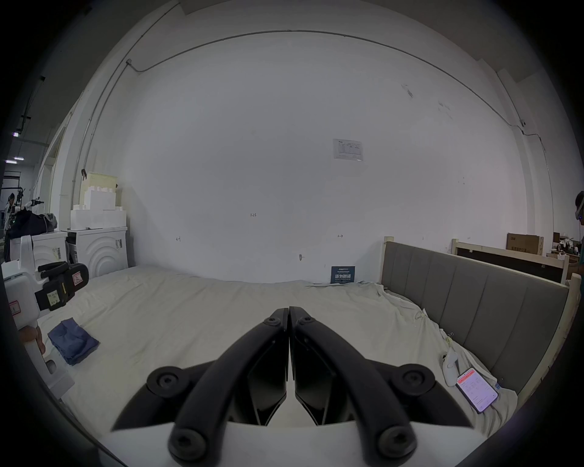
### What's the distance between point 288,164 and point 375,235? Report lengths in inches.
31.8 inches

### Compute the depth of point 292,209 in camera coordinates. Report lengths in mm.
1178 millimeters

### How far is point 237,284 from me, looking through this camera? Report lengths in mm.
1065 millimeters

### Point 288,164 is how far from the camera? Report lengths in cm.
115.7 centimeters

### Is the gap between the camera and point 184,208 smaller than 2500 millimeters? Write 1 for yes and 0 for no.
1

